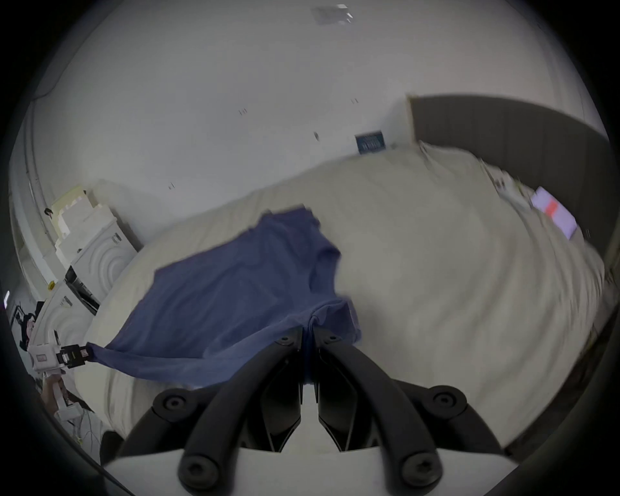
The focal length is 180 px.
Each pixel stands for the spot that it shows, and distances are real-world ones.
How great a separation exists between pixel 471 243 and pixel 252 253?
1.519 feet

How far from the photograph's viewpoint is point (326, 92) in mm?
779

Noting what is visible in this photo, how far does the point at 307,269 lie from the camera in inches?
12.74

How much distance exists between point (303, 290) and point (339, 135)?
0.985m

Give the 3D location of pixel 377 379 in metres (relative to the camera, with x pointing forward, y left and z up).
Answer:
(0.054, -0.025, -0.048)

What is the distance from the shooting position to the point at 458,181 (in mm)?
406

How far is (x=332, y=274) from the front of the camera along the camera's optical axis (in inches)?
12.47

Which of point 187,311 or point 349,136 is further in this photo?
point 349,136

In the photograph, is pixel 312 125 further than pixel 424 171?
Yes

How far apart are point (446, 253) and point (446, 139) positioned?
0.716 meters

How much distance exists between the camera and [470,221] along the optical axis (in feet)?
0.964

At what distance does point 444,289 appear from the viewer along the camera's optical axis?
225 millimetres

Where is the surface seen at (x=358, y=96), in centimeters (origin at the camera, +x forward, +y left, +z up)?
(79.5, -27.9, 87.4)

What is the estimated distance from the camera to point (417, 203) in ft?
1.302

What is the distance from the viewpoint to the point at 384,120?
0.883 metres

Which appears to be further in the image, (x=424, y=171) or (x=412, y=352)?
(x=424, y=171)

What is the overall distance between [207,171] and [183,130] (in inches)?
12.53

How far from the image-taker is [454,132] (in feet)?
1.713

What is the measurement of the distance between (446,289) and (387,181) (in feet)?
1.360

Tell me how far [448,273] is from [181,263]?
2.338 ft

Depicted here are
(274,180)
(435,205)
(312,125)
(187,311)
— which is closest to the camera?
(187,311)

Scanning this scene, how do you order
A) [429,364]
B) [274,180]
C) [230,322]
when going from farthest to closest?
[274,180], [230,322], [429,364]

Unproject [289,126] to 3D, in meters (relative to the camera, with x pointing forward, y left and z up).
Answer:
(0.880, 0.115, 0.681)
